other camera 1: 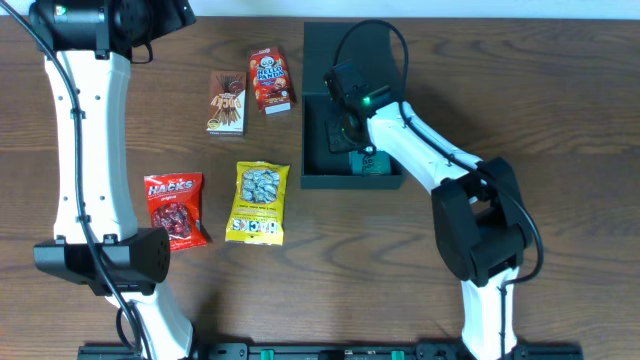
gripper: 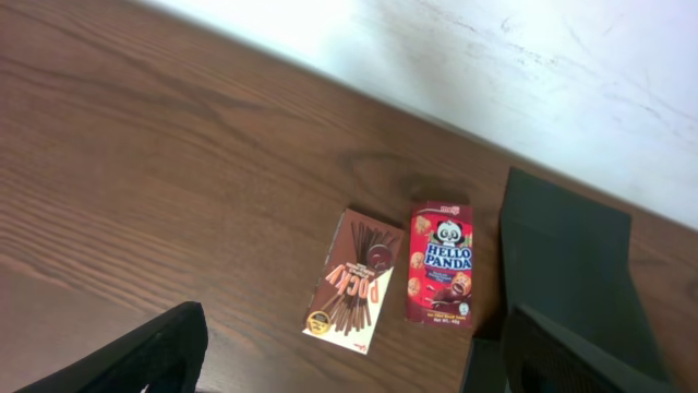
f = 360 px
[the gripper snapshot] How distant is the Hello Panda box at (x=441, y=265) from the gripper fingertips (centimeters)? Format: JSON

{"answer_cm": 33.7}

